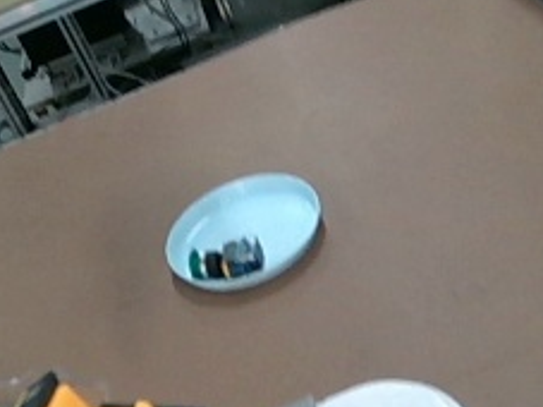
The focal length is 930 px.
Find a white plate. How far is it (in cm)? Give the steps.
Position in the image: (271, 207)
Edge pixels: (171, 270), (316, 197)
Apparent size = √((316 - 171)² + (270 - 197)²) = 162 px
Physical size ≈ 18.6 cm
Depth = focal length × physical size / apparent size = 930 × 18.6 / 162 = 106.8 cm
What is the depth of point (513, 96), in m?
1.12
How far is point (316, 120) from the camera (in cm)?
123.1
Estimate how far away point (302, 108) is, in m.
1.27
